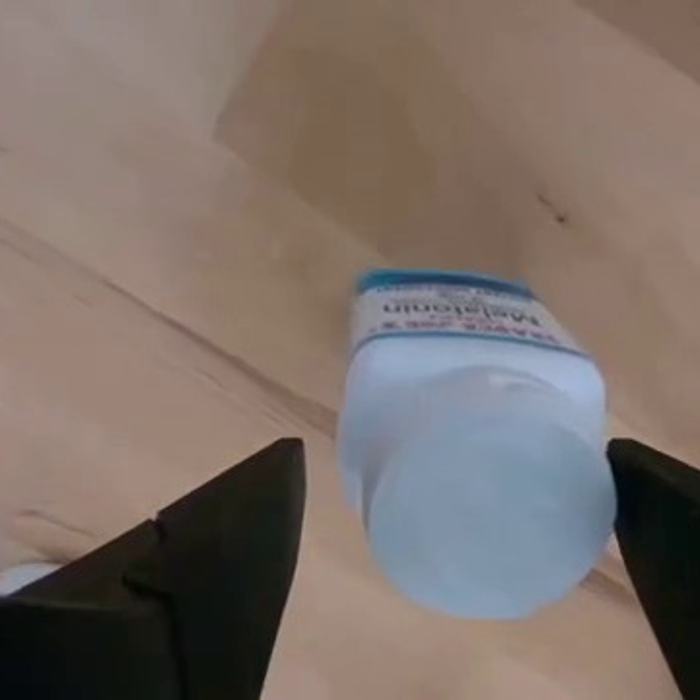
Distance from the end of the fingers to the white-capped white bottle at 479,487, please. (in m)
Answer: ~0.017 metres
